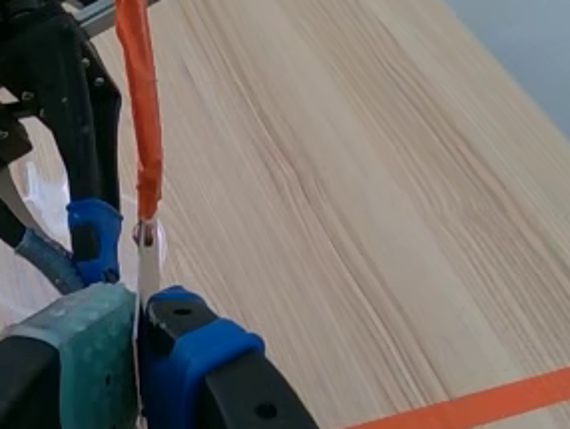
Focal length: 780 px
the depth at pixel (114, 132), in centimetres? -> Maybe 27.0 cm.
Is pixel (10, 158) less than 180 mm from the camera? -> no
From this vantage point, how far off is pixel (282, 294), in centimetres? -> Somewhere near 48.6 cm.
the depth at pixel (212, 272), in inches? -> 19.4 in, roughly.
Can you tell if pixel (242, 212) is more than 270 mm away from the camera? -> yes
